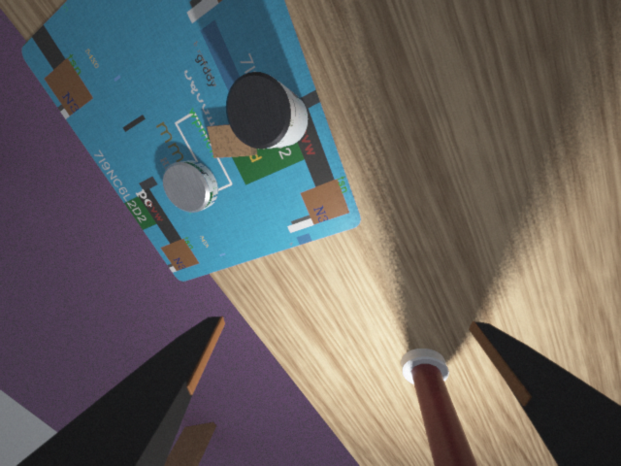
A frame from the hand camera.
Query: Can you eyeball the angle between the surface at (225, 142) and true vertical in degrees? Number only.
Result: 90
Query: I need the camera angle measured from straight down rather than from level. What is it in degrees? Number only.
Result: 25
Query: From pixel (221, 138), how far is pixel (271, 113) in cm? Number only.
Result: 14
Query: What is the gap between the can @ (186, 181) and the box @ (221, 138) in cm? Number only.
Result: 3
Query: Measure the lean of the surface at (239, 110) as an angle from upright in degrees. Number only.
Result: 90
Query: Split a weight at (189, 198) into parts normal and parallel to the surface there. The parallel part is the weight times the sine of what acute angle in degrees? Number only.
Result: 0
